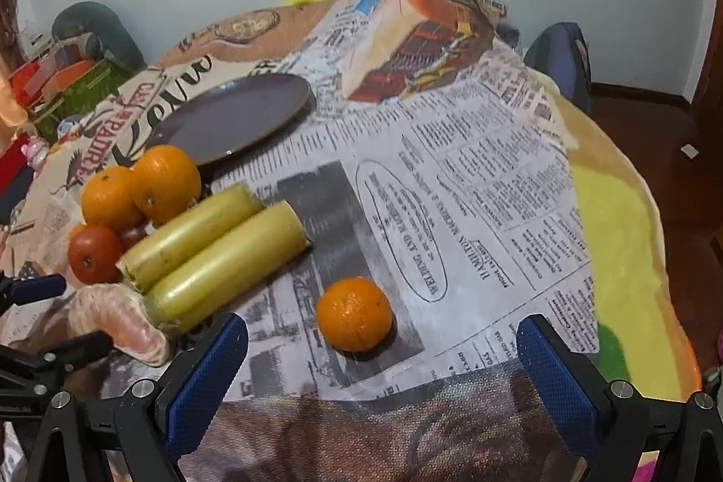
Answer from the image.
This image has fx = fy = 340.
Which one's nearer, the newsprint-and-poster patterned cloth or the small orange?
The small orange
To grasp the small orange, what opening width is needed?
Roughly 36 millimetres
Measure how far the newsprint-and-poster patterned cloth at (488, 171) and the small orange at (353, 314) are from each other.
Roughly 153 millimetres
